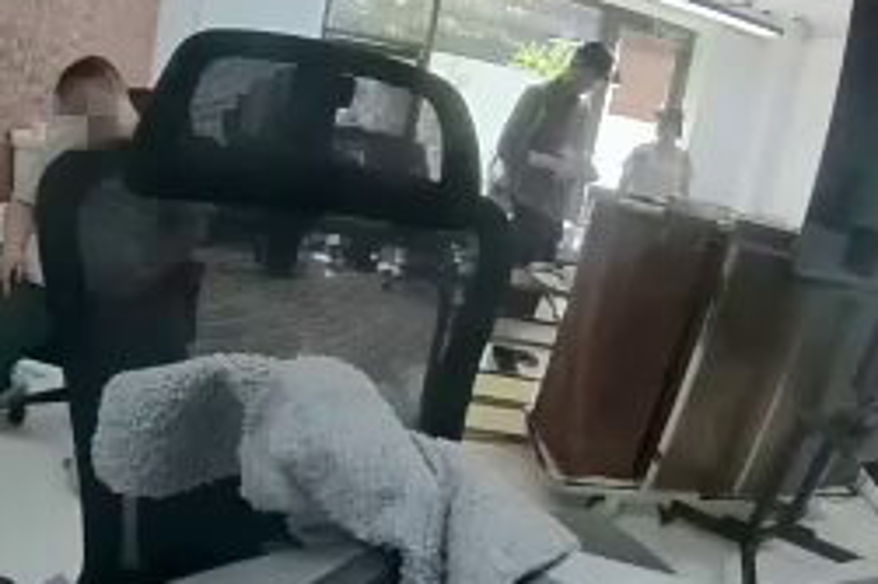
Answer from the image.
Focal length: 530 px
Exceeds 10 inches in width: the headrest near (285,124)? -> no
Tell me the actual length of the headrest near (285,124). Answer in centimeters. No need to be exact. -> It's 30 centimeters long.
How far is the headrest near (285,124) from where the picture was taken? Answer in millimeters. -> I'd say 450 millimeters.
